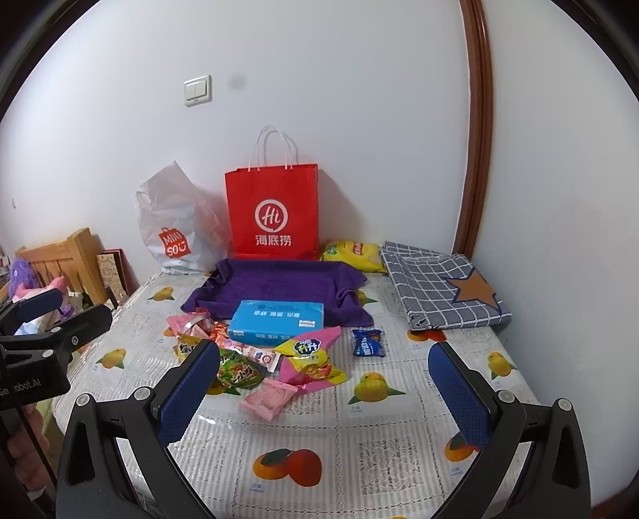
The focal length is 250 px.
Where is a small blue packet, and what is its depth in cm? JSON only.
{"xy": [368, 342], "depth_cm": 39.9}
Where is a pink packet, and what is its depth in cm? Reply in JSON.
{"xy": [270, 397], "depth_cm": 29.1}
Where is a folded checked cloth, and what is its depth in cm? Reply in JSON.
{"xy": [439, 292], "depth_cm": 53.5}
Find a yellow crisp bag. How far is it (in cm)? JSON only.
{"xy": [352, 254], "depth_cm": 66.0}
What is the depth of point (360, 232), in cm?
72.1
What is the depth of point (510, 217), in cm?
47.0
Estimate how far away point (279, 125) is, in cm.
55.9
